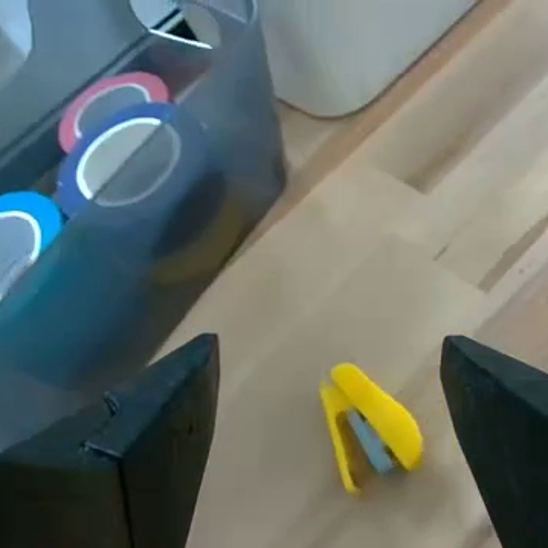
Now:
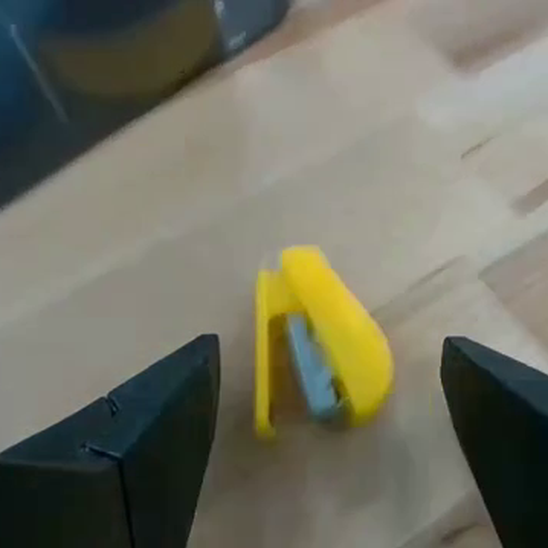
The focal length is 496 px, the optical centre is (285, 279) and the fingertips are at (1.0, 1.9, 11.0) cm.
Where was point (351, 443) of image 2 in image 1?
[409, 488]
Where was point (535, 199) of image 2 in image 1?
[492, 278]
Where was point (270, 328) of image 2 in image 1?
[338, 424]
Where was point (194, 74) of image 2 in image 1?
[237, 244]
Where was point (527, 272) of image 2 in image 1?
[498, 336]
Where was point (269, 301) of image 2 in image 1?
[332, 406]
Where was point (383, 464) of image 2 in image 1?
[433, 496]
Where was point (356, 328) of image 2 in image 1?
[388, 408]
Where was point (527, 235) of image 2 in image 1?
[492, 308]
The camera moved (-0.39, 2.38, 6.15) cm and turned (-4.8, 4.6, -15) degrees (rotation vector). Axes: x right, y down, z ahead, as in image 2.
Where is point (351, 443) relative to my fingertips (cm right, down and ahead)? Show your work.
Match in image 1: (409, 488)
Lens distortion: small
Corrected for the turn = (409, 488) rotated by (4.8, -4.6, 15) degrees = (314, 457)
Parallax in x = 314 − 351 = -37 px
Pixels from centre = 314 − 285 = 29 px
Depth = (focal length × move right − pixels from centre × move ahead) / parallax = (496 × (-0.39) − 29 × 6.15) / (-37) = (-193.44 − 178.35) / (-37) = -371.79 / (-37) = 10.0 cm
Right of the camera = (x − centre x) × depth / focal length = (351 − 285) × 10.0 / 496 = 1.3 cm
Down from the camera = (y − centre y) × depth / focal length = (443 − 279) × 10.0 / 496 = 3.3 cm
Offset = (right, down, depth) − fingertips = (1.3, 3.3, 10.0) − (1.0, 1.9, 11.0) = (0.3, 1.4, -1.0) cm
Would closing now pinch that exact spot? maybe
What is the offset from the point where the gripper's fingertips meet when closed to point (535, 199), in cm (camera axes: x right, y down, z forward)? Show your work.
Match in image 1: (492, 278)
Lens distortion: small
Corrected for the turn = (492, 278) rotated by (4.8, -4.6, 15) degrees = (446, 284)
Parallax in x = 446 − 535 = -89 px
Pixels from centre = 446 − 285 = 161 px
Depth = (focal length × move right − pixels from centre × move ahead) / parallax = (496 × (-0.39) − 161 × 6.15) / (-89) = (-193.44 − 990.15) / (-89) = -1183.59 / (-89) = 13.3 cm
Right of the camera = (x − centre x) × depth / focal length = (535 − 285) × 13.3 / 496 = 6.7 cm
Down from the camera = (y − centre y) × depth / focal length = (199 − 279) × 13.3 / 496 = -2.1 cm
Offset = (right, down, depth) − fingertips = (6.7, -2.1, 13.3) − (1.0, 1.9, 11.0) = (5.7, -4.0, 2.3) cm
Would closing now pinch that exact spot? no
